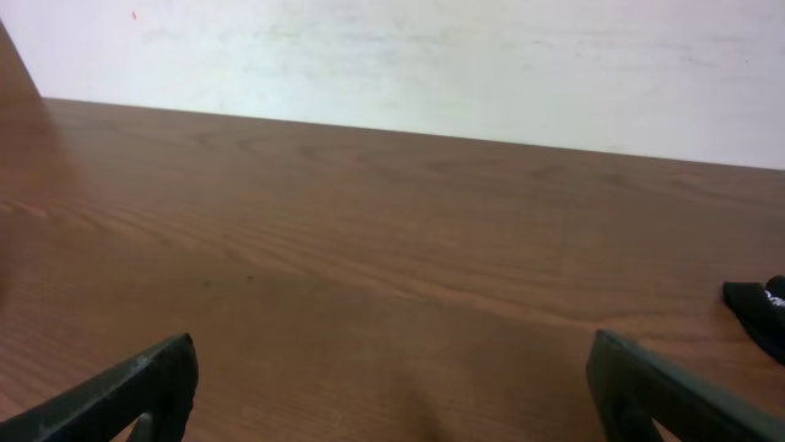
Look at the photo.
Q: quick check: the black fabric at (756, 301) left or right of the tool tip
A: right
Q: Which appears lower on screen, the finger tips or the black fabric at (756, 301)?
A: the finger tips
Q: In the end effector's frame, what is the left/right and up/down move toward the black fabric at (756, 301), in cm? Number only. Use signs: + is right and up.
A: 29.4, -12.1
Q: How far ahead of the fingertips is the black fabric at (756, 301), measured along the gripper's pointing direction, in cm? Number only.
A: 19.1
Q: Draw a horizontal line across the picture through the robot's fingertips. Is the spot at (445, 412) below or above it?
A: below
